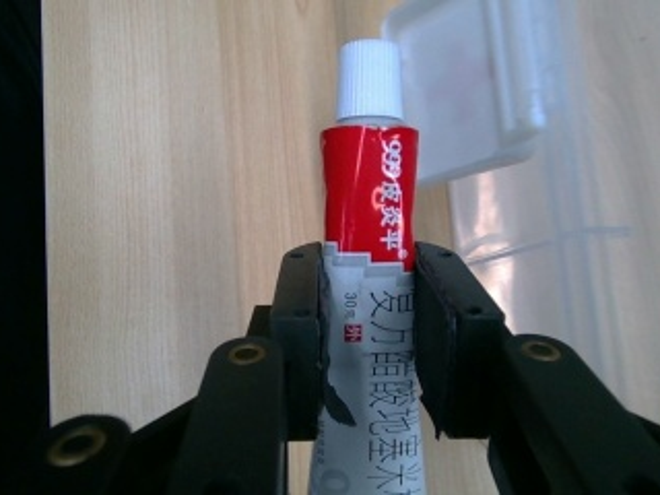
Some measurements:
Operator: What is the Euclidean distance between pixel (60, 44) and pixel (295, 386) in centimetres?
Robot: 22.0 centimeters
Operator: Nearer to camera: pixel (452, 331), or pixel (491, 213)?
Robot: pixel (452, 331)
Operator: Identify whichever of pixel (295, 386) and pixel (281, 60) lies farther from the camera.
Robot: pixel (281, 60)
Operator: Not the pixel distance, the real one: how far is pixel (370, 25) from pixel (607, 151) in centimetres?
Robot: 13.7 centimeters
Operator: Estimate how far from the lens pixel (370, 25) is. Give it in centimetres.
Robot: 22.6 centimeters
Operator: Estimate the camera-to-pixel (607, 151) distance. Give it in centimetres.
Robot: 22.9 centimeters
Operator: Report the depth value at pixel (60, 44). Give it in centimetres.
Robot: 21.3 centimeters
